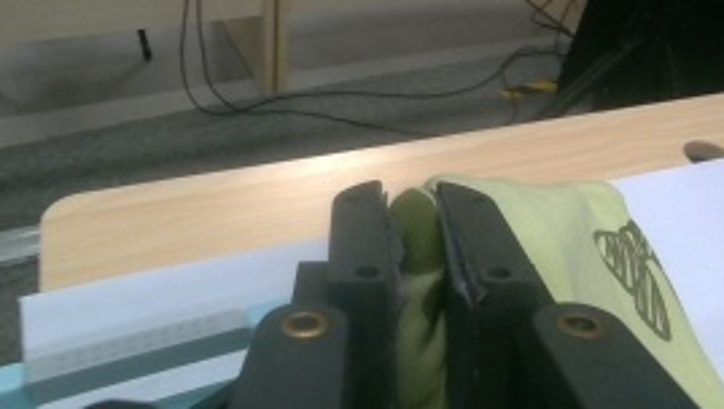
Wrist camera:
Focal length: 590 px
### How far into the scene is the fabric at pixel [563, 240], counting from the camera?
14.4 centimetres

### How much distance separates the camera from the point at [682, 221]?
42.6 centimetres

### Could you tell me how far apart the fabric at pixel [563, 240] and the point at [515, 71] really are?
183.4 centimetres

